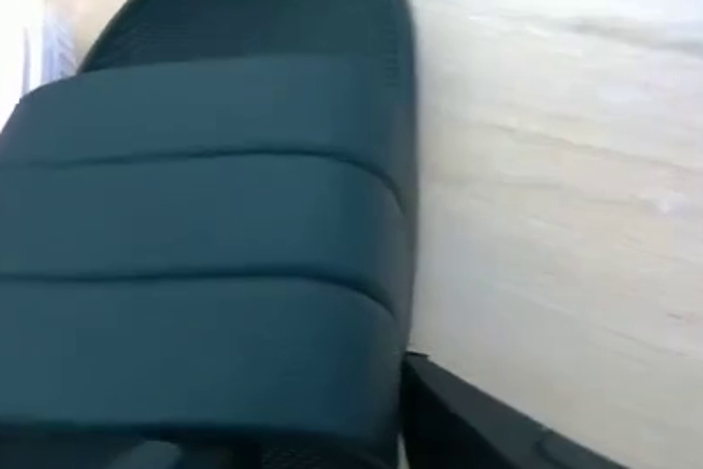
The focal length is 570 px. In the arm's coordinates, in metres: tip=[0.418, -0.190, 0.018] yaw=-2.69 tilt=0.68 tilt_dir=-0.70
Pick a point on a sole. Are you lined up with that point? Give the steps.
Sole: at (387, 438)
Going straight down, the gripper lands at: (330, 381)
Offset right in the picture ~ 0.013 m
Offset up in the picture ~ -0.011 m
Picture right, in the arm's axes = (cos(yaw), sin(yaw)) = (cos(-2.69), sin(-2.69)) = (-0.900, -0.436)
Picture up, in the arm's axes = (-sin(yaw), cos(yaw)) = (0.436, -0.900)
Move = offset right * picture right + offset up * picture up = 0.013 * (-0.900, -0.436) + (-0.011) * (0.436, -0.900) = (-0.016, 0.004) m
Target = tip + move = (0.418, -0.190) + (-0.016, 0.004) = (0.402, -0.186) m
Length of the move = sqrt((-0.016)**2 + 0.004**2) = 0.016 m
Lined up (within 0.02 m)? 0.016 < 0.02, so yes
